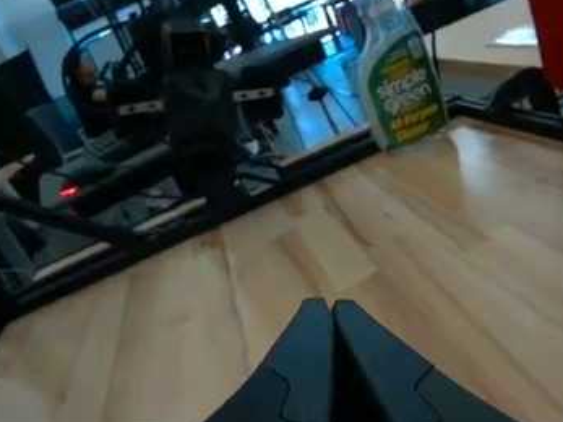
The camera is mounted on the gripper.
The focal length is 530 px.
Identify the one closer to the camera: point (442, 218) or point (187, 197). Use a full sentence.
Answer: For point (442, 218) versus point (187, 197), closer to the camera is point (442, 218).
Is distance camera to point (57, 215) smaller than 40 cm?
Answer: no
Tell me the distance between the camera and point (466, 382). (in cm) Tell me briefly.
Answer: The range from the camera to point (466, 382) is 32 cm.
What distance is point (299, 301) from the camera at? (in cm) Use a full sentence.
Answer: From the look of it, point (299, 301) is 49 cm from the camera.
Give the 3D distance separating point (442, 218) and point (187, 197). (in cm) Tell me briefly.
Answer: Straight-line distance, point (442, 218) to point (187, 197): 47 cm.
